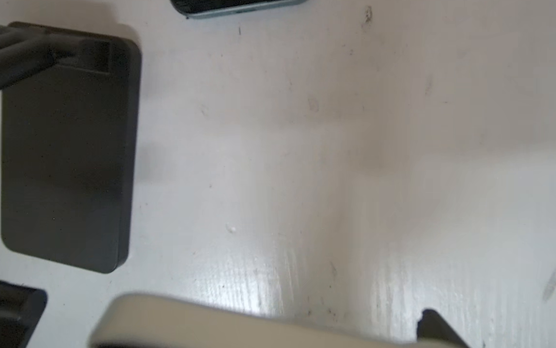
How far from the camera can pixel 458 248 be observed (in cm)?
15.6

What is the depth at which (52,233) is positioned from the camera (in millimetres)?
184

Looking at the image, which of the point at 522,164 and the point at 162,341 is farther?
the point at 522,164

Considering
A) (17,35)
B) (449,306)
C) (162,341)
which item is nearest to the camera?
(162,341)

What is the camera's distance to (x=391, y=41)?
0.142m

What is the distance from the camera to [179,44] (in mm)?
159

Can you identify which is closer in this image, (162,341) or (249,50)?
(162,341)

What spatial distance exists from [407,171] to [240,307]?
0.109m

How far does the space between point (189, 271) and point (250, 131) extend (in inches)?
3.11

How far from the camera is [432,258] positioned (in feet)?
0.522

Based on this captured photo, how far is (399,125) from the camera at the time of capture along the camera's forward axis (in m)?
0.149

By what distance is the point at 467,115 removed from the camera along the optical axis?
144 millimetres

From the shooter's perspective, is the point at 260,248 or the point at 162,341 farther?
the point at 260,248

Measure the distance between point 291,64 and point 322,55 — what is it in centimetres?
1.5

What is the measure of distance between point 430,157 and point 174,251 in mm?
139

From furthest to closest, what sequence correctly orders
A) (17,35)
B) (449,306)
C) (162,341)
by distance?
(449,306) → (17,35) → (162,341)

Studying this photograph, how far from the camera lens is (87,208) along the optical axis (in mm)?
178

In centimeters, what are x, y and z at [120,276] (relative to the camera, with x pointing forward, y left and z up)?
(19.0, 8.6, -5.2)

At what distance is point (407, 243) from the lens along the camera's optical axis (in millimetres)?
160

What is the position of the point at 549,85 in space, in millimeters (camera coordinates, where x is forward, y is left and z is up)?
(135, -121, 37)

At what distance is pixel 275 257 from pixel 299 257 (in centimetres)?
1.3

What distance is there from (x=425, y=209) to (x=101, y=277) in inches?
6.96

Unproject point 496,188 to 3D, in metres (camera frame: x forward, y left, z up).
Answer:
(0.148, -0.103, -0.006)
